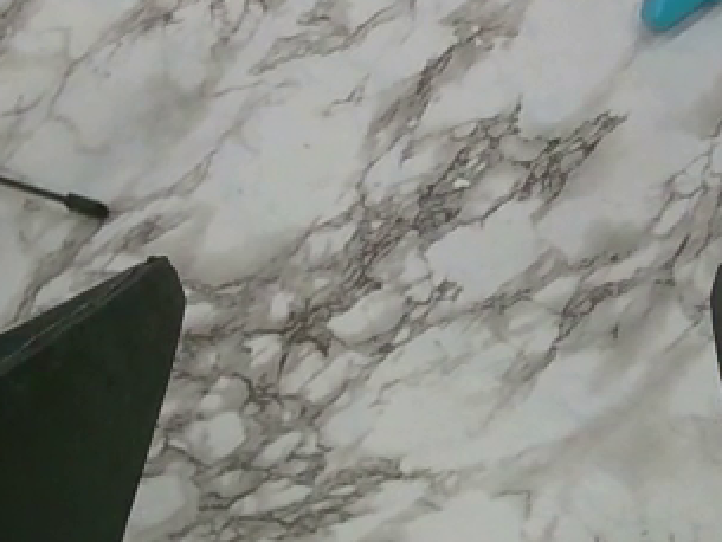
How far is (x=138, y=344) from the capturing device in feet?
0.458

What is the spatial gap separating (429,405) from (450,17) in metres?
0.219

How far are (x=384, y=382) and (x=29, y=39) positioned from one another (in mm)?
341

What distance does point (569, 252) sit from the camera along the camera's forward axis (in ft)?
1.476

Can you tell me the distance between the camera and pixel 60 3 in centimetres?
62.0

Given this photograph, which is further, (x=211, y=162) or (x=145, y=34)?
(x=145, y=34)

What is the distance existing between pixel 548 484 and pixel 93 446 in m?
0.325

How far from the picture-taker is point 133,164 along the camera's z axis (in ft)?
1.821

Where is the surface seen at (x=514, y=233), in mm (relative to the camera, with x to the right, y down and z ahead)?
(78, -19, 462)

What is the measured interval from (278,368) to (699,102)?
25.3 centimetres

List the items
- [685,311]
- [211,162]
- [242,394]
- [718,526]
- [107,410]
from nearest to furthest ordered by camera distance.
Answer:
1. [107,410]
2. [718,526]
3. [685,311]
4. [242,394]
5. [211,162]

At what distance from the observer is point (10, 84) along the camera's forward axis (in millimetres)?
609

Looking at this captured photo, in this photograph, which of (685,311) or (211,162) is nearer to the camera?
(685,311)

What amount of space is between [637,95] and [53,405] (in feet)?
1.335

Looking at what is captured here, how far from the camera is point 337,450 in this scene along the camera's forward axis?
458 millimetres

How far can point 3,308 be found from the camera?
55.0cm

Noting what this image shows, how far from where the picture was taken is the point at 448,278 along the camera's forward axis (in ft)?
1.531

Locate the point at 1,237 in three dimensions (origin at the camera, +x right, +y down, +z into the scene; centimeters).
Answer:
(-20.5, -2.1, 56.8)

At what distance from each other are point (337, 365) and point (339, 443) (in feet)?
0.124

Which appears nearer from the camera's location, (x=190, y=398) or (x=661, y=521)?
(x=661, y=521)

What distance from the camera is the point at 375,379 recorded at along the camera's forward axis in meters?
0.463

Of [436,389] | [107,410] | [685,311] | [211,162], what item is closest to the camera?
[107,410]

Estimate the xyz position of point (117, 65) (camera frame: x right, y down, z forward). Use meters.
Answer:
(-0.149, -0.128, 0.585)
